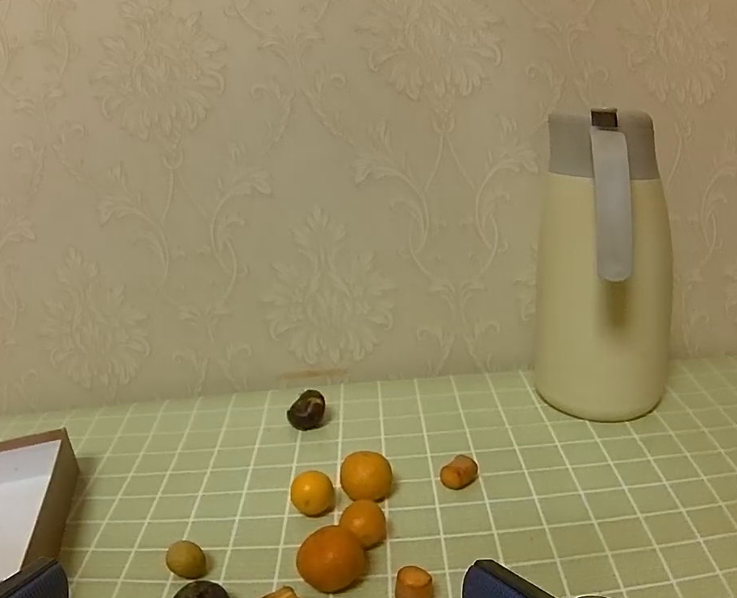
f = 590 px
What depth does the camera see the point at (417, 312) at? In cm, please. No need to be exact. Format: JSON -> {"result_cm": 63}
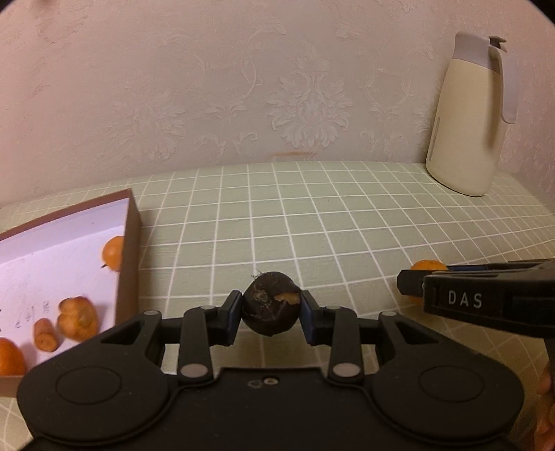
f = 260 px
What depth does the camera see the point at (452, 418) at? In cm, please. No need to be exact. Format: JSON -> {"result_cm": 4}
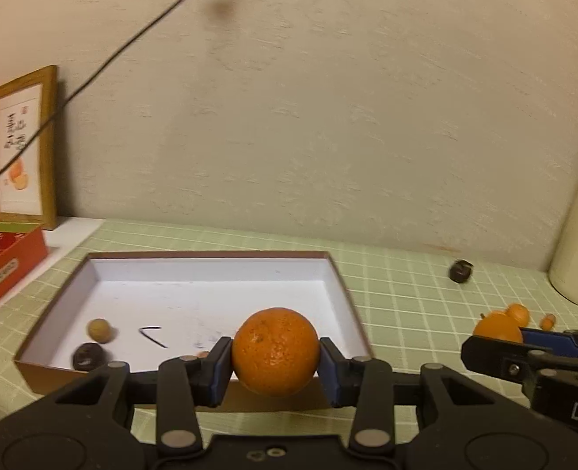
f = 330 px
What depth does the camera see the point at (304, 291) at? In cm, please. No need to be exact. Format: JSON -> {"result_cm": 42}
